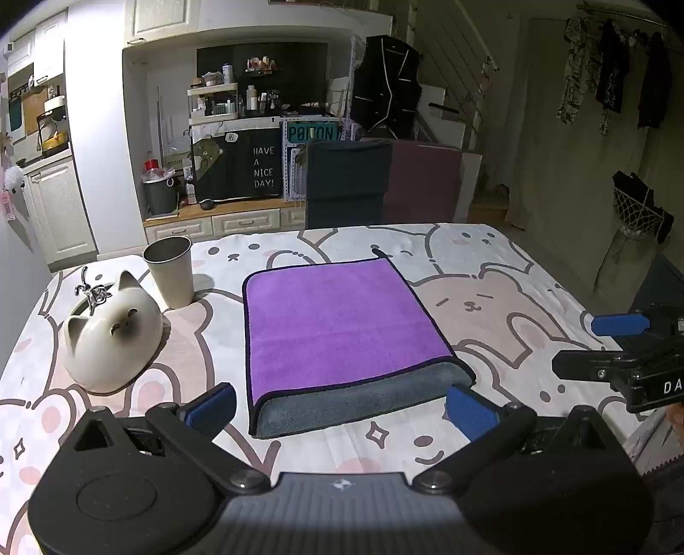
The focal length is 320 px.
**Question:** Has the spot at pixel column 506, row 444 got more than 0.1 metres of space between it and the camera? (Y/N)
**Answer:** N

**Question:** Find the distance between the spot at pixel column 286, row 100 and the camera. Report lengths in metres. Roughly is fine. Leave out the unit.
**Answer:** 2.0

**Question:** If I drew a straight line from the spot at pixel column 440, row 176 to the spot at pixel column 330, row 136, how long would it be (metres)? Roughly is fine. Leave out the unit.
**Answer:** 0.8

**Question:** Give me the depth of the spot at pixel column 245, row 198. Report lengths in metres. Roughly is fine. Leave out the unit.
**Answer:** 2.1

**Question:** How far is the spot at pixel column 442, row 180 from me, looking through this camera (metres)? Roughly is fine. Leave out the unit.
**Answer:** 2.1

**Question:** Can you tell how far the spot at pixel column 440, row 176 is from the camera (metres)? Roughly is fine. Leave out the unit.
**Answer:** 2.0

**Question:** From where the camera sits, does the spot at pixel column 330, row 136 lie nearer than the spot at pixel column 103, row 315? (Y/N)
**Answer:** N

